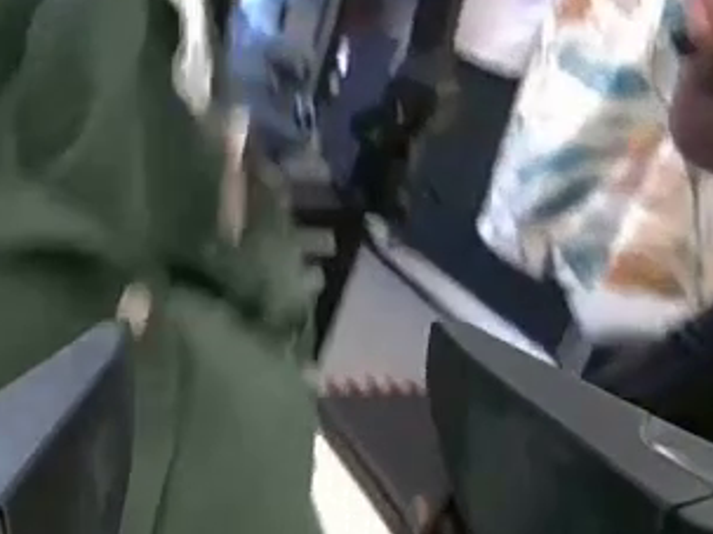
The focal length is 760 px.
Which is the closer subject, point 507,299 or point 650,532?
point 650,532

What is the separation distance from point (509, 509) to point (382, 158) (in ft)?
2.328

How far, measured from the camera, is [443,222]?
2.569 meters

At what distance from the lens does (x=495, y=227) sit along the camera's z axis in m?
2.366

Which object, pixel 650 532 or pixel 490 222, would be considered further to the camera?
pixel 490 222

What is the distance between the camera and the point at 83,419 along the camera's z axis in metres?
0.075

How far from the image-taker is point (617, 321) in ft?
2.905

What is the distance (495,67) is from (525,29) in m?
0.144

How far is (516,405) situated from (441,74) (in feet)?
2.296

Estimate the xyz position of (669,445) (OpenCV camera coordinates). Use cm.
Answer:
(2.7, 1.6, 7.5)

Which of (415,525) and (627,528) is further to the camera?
(415,525)

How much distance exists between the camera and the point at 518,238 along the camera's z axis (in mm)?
2304

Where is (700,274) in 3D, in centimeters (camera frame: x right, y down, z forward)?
(78.0, 1.2, 194.8)

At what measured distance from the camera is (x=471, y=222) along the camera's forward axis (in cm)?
246.8

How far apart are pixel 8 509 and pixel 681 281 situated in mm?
2075

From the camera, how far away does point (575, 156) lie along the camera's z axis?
7.076ft

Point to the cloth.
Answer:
(156, 267)

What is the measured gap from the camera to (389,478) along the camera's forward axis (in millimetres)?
447
